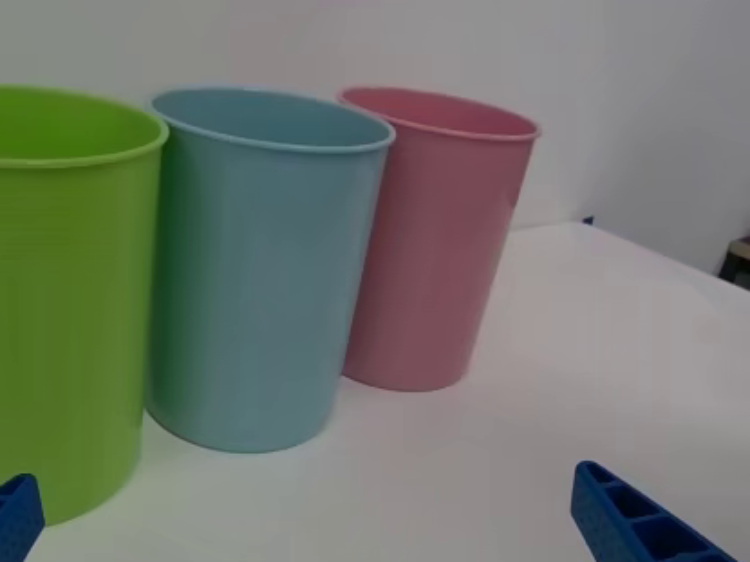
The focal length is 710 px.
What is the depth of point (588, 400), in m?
0.622
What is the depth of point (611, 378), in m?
0.666
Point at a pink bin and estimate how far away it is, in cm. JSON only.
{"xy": [450, 190], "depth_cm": 51.7}
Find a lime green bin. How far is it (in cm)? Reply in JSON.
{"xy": [17, 268], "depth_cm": 32.9}
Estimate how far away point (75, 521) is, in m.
0.415
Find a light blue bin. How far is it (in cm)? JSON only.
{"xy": [262, 235], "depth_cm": 41.7}
